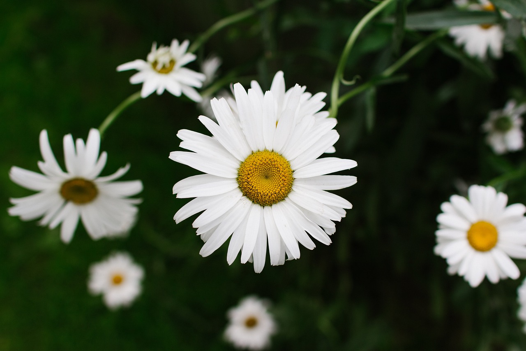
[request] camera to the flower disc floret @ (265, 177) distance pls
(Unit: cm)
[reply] 24 cm
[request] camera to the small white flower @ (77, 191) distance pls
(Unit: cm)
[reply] 28 cm
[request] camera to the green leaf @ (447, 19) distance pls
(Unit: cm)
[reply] 29 cm
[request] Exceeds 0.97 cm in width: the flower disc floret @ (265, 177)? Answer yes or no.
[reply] yes
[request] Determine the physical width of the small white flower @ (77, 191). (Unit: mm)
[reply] 58 mm
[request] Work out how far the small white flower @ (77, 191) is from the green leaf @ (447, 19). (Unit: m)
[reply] 0.19 m
